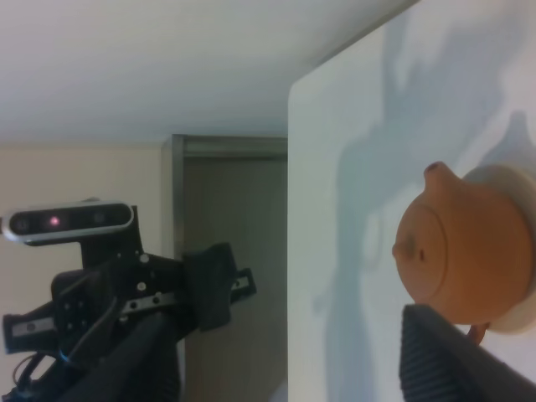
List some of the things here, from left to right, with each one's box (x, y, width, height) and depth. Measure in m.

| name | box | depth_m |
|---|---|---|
| brown clay teapot | [393, 162, 140, 181] | 0.286 |
| beige round coaster | [463, 165, 73, 168] | 0.318 |

